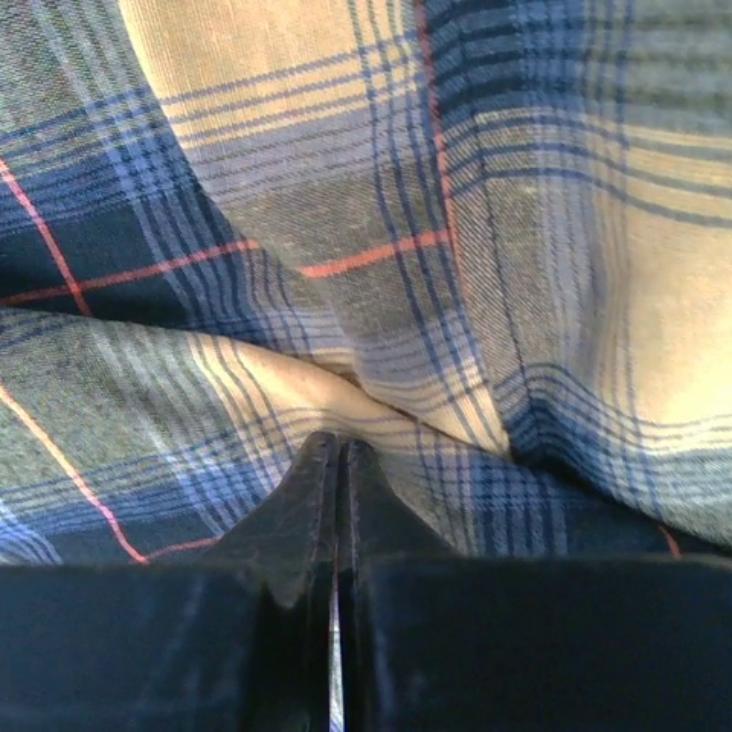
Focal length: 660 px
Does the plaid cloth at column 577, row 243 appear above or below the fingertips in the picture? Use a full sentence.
In the picture, the plaid cloth at column 577, row 243 is above the fingertips.
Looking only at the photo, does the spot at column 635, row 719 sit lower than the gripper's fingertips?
Yes.
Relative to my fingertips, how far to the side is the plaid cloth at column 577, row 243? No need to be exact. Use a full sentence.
The lateral shift required before the jaws line up with the plaid cloth at column 577, row 243 is 4 cm to the right.
